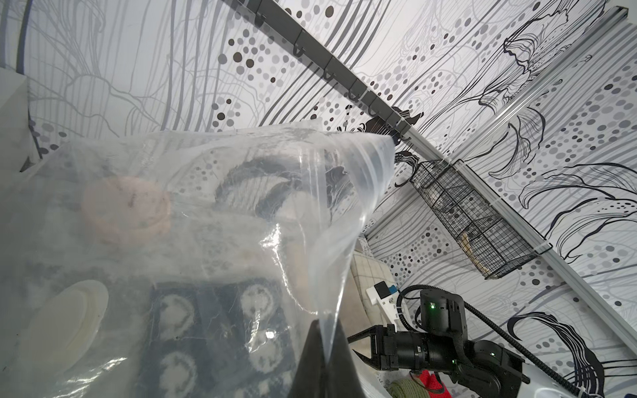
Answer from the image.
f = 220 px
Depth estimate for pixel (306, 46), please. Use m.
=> 0.387 meters
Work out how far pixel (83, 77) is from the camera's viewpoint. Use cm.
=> 34.9 centimeters
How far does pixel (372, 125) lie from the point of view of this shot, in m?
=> 0.607 meters
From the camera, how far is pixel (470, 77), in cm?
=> 61.1 centimeters
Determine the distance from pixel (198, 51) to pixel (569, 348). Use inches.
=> 39.7 inches
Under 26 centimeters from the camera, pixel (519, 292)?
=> no
